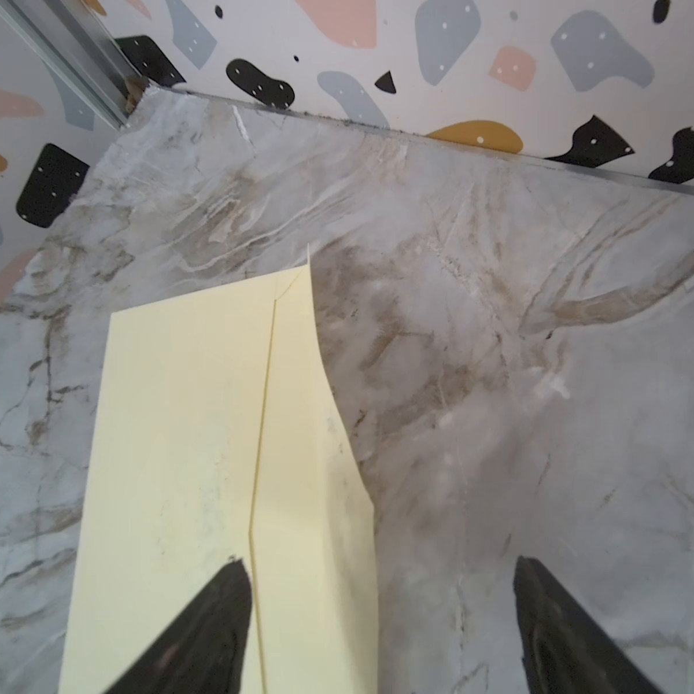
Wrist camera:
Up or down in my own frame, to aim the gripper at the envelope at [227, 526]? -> Go down.
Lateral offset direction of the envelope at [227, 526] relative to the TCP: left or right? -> Left, I think.
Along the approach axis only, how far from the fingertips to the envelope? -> 5.1 cm more.
